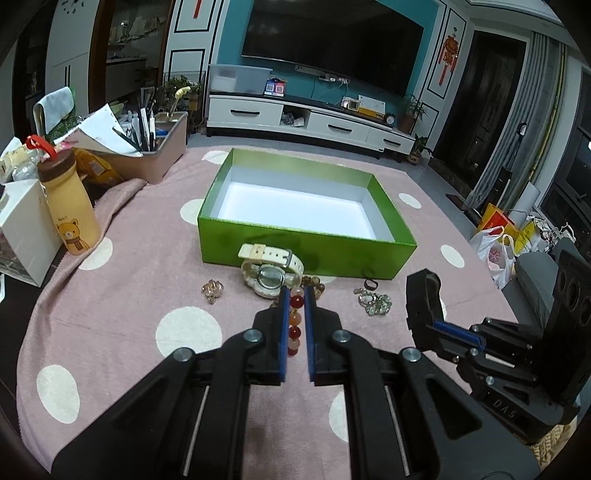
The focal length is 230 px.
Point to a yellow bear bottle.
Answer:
[70, 207]

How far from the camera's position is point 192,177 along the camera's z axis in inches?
16.17

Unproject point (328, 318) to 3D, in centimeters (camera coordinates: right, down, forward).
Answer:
(1.4, 3.7, 9.4)

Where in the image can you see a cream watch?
[272, 264]

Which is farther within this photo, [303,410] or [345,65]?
[345,65]

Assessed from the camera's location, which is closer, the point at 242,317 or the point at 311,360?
the point at 311,360

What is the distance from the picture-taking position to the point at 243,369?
6.3 cm

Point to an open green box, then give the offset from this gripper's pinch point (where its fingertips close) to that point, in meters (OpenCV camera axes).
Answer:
(307, 244), offset (0.013, -0.023, 0.127)

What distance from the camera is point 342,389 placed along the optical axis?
189 mm

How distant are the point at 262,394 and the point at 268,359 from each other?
5.87 inches

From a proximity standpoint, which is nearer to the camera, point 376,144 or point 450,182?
point 376,144

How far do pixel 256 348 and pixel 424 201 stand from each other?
65.2cm

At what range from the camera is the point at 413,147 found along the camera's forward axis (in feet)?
7.434

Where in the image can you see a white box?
(26, 233)

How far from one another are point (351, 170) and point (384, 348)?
31.7 cm

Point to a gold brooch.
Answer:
(211,290)

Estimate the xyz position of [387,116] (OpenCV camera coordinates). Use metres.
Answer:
(0.957, -1.225, 2.003)

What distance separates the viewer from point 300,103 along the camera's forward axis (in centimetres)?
166.2

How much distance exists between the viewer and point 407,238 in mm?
294

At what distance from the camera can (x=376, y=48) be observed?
1.527 m

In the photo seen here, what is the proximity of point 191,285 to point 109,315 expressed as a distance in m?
0.114

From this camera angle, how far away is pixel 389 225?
0.348 m
